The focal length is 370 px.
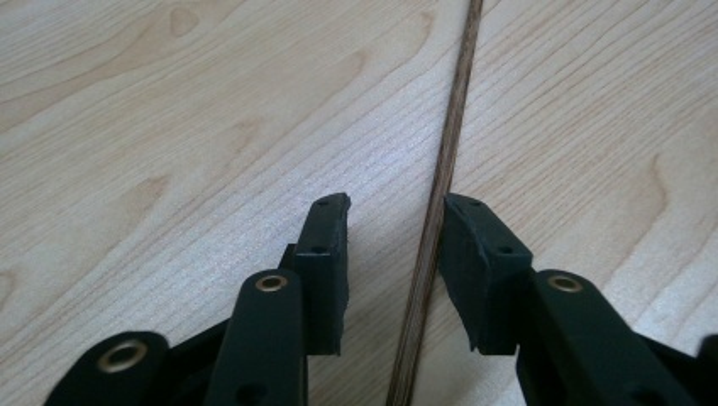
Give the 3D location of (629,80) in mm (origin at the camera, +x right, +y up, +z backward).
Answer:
(99, 45, -134)

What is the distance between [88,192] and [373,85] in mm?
102

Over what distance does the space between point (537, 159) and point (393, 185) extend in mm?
49

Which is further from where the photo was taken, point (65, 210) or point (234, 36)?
point (234, 36)

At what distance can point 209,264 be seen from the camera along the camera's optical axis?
0.362ft

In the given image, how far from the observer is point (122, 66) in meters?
0.137

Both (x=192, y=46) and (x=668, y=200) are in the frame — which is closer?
(x=668, y=200)

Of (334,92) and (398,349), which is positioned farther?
(334,92)

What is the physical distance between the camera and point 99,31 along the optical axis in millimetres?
143

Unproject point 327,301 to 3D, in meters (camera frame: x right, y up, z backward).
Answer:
(-0.006, -0.020, -0.074)

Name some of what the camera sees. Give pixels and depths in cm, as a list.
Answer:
- chopstick [458, 109]: 13.0 cm

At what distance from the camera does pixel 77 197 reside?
0.118 m

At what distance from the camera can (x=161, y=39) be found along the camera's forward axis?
0.142m

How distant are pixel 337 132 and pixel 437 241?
5.0 centimetres

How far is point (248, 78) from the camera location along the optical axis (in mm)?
135

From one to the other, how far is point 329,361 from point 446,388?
32 millimetres

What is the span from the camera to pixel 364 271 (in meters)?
0.110

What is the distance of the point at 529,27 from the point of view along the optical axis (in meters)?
0.143
